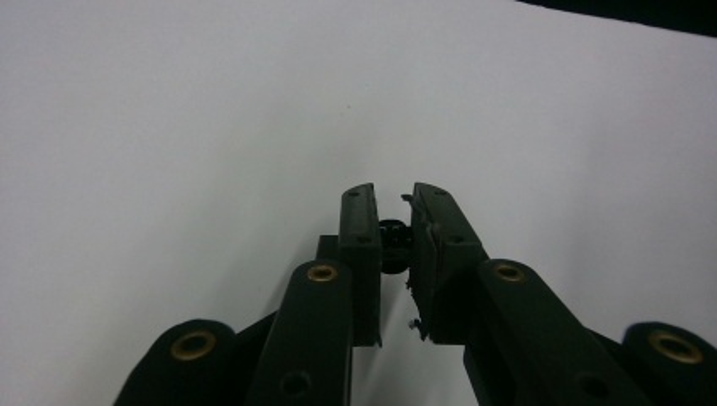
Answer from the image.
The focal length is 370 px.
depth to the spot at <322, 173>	6.0 in.
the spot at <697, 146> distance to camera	6.1 in.
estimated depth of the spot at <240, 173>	6.0 in.
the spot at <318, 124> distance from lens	6.4 in.
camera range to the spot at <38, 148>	6.3 in.
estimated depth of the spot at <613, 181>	5.8 in.
